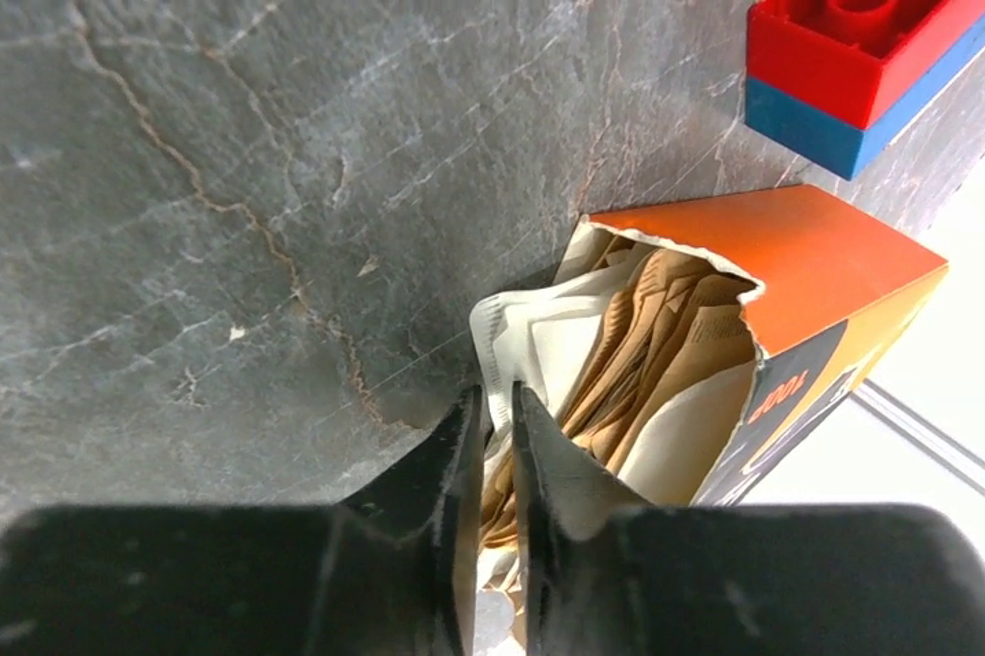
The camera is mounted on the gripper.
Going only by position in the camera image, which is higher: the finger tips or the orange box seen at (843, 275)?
The orange box seen at (843, 275).
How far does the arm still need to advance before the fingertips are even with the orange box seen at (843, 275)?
2.8 cm.
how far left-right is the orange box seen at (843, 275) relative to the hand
Right: 9.0 cm.
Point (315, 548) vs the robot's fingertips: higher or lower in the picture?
Lower.
